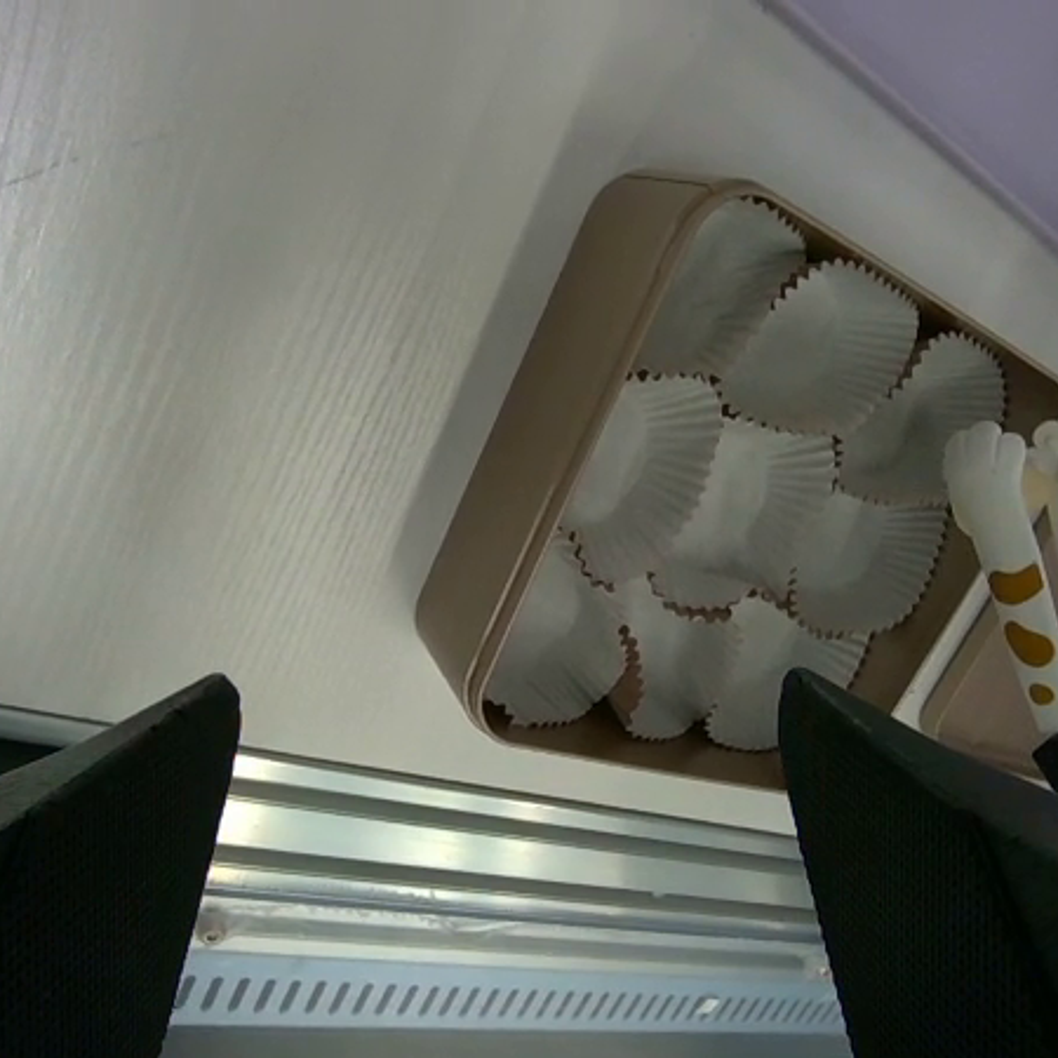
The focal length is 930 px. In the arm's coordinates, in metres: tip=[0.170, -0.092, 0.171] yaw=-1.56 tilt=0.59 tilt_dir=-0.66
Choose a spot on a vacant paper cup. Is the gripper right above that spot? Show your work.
Vacant paper cup: at (640, 487)
Where the gripper would land: (301, 424)
Error right in the picture ~ 0.116 m
Error up in the picture ~ -0.033 m
Picture right, in the arm's axes = (cos(yaw), sin(yaw)) = (cos(-1.56), sin(-1.56)) = (0.011, -1.000)
Picture up, in the arm's axes = (-sin(yaw), cos(yaw)) = (1.000, 0.011)
Move = error right * picture right + error up * picture up = 0.116 * (0.011, -1.000) + (-0.033) * (1.000, 0.011) = (-0.032, -0.116) m
Goal = tip + move = (0.170, -0.092) + (-0.032, -0.116) = (0.138, -0.208) m
Distance to move = sqrt((-0.032)**2 + (-0.116)**2) = 0.120 m
Lined up (within 0.02 m)? 0.120 >= 0.02, so no
